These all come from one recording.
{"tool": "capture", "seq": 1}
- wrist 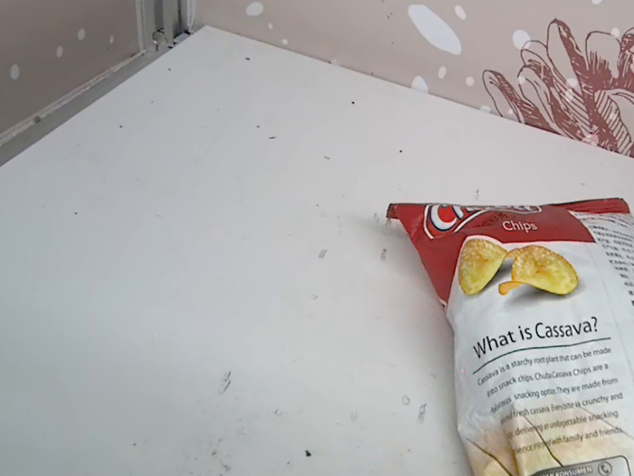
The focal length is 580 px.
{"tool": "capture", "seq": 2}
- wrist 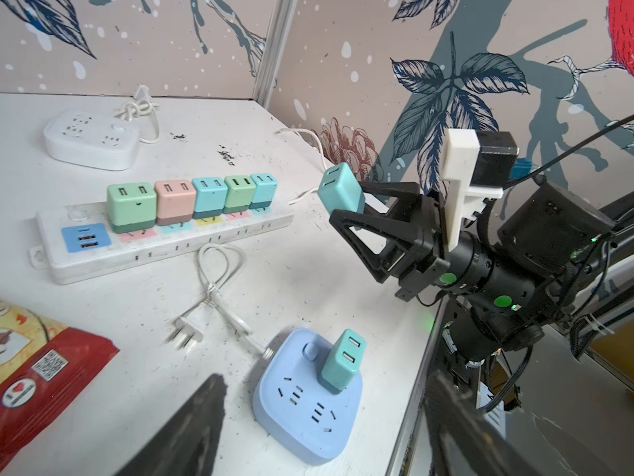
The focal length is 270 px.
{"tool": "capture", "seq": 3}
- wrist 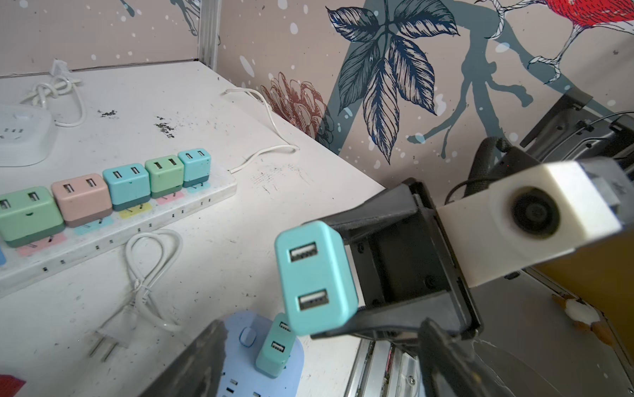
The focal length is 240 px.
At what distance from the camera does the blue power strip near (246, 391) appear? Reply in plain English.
It's roughly 23.3 cm from the lens.
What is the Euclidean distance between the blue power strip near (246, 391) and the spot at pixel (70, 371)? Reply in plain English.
Estimated: 15.7 cm.
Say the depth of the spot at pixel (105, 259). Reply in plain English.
28.8 cm or so.
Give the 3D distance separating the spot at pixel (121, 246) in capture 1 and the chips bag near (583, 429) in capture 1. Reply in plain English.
My estimate is 27.4 cm.
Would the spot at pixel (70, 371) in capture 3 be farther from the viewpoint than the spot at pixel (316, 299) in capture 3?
yes
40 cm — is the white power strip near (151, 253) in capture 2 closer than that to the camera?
yes
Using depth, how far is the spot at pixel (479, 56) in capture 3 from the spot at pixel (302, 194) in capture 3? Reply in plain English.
I'd say 43.0 cm.
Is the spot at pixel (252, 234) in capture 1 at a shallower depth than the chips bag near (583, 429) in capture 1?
no
